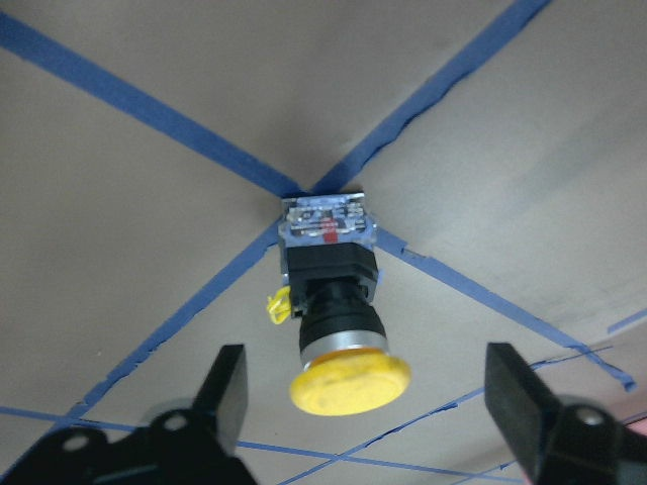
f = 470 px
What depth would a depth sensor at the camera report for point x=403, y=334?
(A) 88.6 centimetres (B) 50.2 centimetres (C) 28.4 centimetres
C
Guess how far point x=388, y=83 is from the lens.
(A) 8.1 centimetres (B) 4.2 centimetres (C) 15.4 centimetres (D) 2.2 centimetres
C
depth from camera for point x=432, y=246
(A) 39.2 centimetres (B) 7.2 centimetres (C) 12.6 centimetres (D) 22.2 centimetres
D
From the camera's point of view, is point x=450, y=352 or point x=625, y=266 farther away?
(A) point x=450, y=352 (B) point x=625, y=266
A
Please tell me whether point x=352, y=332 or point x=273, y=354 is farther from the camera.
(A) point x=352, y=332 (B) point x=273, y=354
B
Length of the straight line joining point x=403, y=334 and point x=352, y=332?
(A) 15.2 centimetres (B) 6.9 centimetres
A
